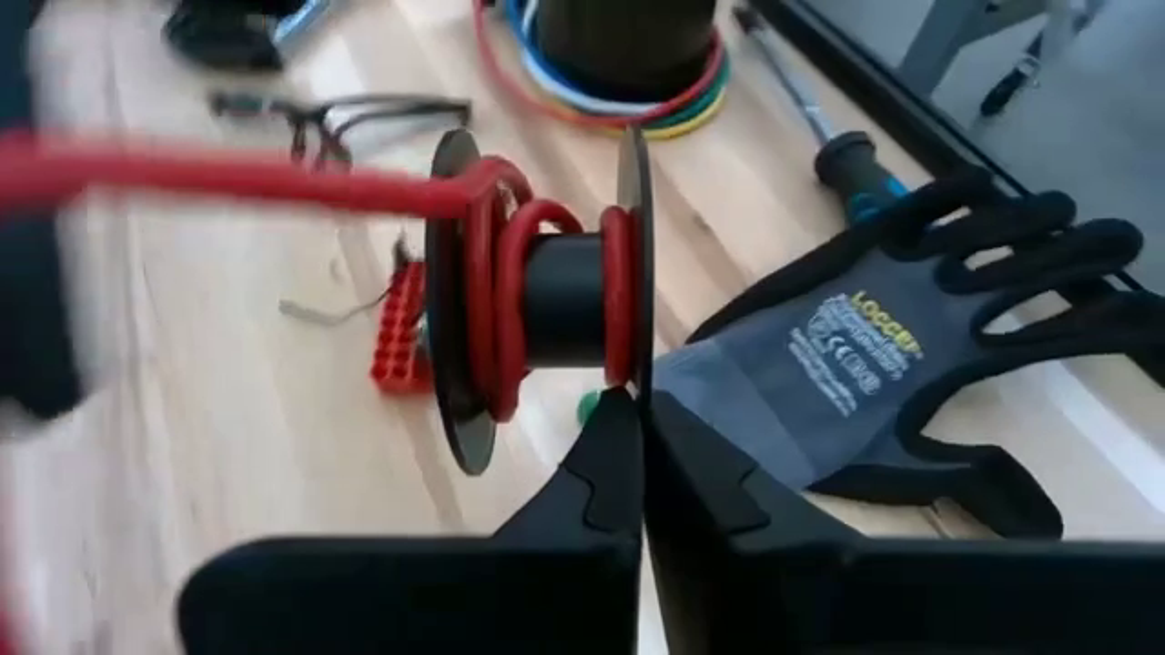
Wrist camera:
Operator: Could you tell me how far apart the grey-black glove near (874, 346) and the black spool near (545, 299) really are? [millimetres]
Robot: 185 millimetres
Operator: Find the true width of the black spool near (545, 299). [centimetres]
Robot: 1.4 centimetres
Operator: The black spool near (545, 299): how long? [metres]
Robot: 0.025 metres
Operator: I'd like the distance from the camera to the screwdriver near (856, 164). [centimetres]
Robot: 29.8 centimetres
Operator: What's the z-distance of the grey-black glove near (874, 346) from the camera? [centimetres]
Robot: 24.2 centimetres
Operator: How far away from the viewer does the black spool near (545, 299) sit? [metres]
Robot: 0.108 metres
